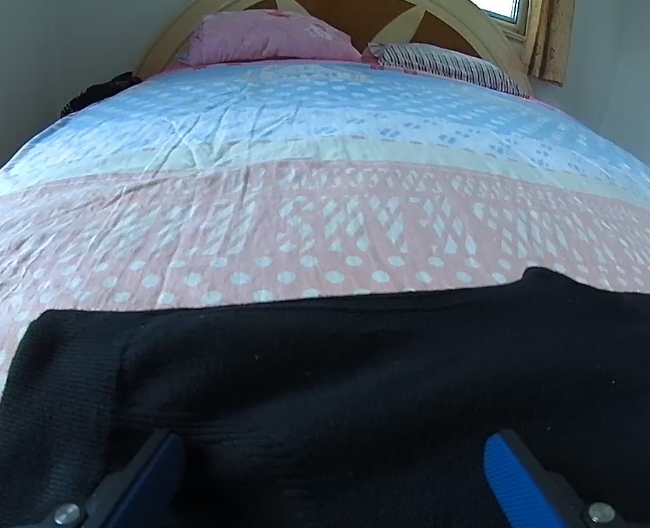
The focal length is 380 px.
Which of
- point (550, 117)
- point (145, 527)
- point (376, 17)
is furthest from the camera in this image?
point (376, 17)

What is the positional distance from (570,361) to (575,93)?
92.08 inches

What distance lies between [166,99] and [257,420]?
72.0cm

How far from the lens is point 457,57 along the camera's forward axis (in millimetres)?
1398

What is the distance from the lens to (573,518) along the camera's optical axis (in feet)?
0.177

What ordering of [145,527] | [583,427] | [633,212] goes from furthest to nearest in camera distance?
1. [633,212]
2. [583,427]
3. [145,527]

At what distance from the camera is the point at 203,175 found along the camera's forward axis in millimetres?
310

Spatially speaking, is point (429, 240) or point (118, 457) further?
point (429, 240)

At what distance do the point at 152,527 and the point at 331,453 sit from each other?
0.057 meters

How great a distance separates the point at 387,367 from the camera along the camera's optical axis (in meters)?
0.132

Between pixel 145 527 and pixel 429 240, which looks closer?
pixel 145 527

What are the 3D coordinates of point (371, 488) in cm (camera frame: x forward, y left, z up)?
(9.7, -1.4, -6.5)

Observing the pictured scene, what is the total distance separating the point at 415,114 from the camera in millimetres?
564

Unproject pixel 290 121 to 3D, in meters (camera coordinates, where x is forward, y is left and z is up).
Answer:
(0.462, 0.043, 0.182)

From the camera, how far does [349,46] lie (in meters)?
1.259

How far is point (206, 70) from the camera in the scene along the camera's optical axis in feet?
3.423

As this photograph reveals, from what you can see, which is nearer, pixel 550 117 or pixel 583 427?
pixel 583 427

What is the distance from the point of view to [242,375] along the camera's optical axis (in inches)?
4.77

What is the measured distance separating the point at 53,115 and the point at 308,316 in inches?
81.43

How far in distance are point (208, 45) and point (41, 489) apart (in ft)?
4.613

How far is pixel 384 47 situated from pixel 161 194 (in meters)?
1.546

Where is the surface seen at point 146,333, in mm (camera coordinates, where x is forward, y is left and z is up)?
(129, 66, -24)

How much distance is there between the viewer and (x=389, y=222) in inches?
10.01
